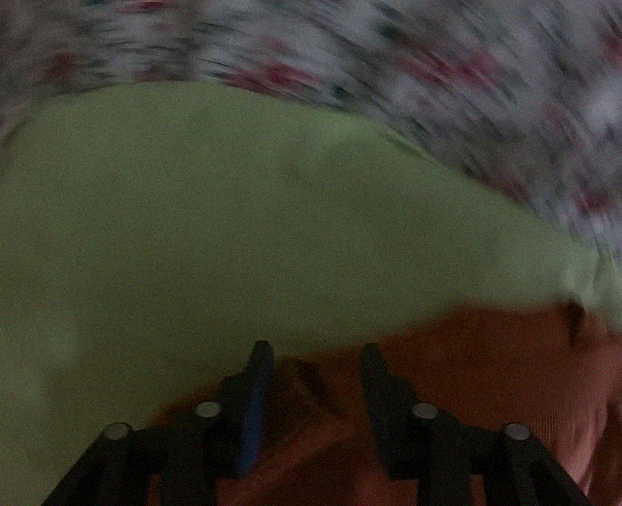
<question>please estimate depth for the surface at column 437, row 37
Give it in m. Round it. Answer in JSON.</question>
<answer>{"value_m": 0.13}</answer>
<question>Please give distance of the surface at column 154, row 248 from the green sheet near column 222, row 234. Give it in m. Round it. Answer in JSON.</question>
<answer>{"value_m": 0.04}</answer>
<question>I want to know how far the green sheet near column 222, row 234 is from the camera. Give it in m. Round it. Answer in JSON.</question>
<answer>{"value_m": 0.16}</answer>
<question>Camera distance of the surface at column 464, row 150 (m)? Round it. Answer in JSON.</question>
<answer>{"value_m": 0.18}</answer>
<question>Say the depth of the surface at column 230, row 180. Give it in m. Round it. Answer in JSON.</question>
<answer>{"value_m": 0.17}</answer>
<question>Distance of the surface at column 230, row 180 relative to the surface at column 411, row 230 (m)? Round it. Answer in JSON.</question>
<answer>{"value_m": 0.11}</answer>
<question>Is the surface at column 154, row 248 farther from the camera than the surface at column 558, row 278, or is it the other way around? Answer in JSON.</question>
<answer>{"value": "surface at column 558, row 278"}</answer>
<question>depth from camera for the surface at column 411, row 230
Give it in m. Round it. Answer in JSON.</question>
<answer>{"value_m": 0.18}</answer>
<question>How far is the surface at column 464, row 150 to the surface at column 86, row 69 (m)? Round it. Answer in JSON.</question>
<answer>{"value_m": 0.28}</answer>
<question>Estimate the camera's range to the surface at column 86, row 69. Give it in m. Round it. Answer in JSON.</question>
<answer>{"value_m": 0.16}</answer>
